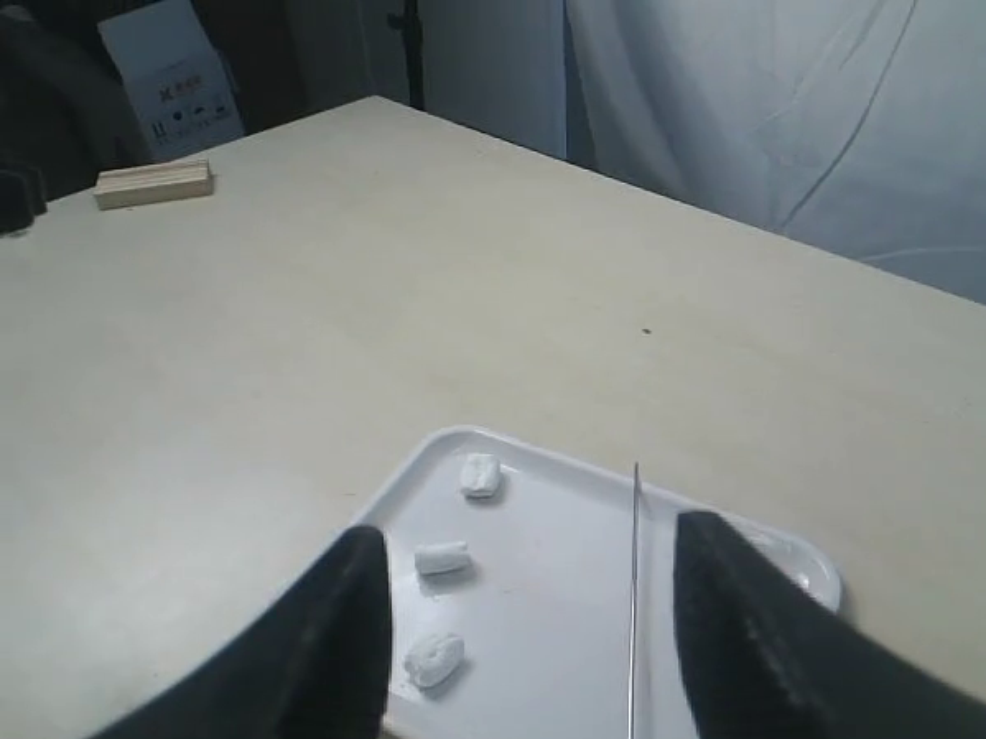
[request] Determine the vertical component, in the gripper camera image, of the tray at pixel x=529, y=716's offset from the gripper's pointing line. Measure in meters.
[reply] Down by 0.216 m
[request] how far till the fingertips are even with the tray at pixel x=529, y=716
Measure in meters.
[reply] 0.199 m
